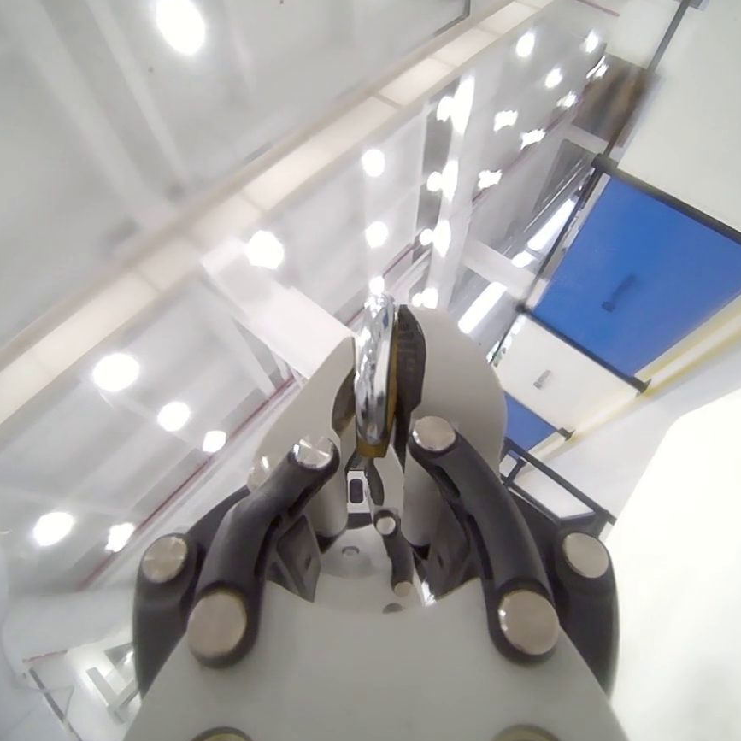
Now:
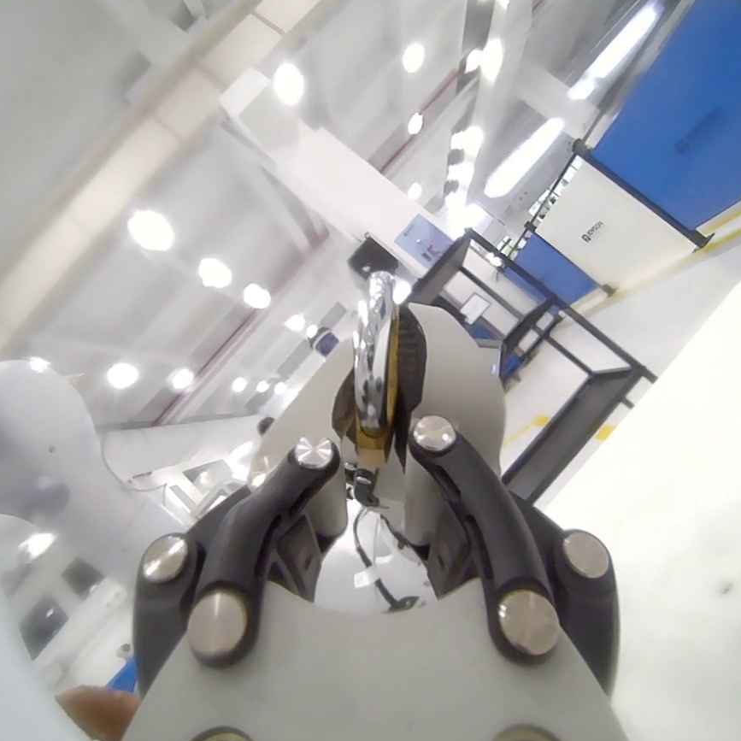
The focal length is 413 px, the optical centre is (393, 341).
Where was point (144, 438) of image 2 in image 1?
[65, 607]
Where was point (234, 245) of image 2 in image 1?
[198, 390]
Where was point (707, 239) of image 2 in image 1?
[646, 384]
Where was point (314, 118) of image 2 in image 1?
[286, 278]
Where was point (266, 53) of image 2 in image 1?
[247, 225]
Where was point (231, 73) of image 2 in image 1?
[213, 239]
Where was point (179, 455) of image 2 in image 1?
[103, 628]
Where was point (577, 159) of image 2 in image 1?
[521, 316]
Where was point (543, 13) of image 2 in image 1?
[481, 203]
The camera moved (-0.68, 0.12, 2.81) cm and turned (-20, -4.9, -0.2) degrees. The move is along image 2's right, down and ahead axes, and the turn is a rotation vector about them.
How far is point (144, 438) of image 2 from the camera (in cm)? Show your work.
In image 1: (65, 607)
Lens distortion: too large to triangulate
Depth ≈ 463.5 cm
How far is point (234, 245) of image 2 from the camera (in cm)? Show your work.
In image 1: (198, 390)
Lens distortion: small
Without the rotation = (198, 390) rotated by (20, 4.9, 0.2) degrees = (237, 244)
Disparity in x = 237 − 234 = 3 px, too small to triangulate
Depth ≈ 408.0 cm
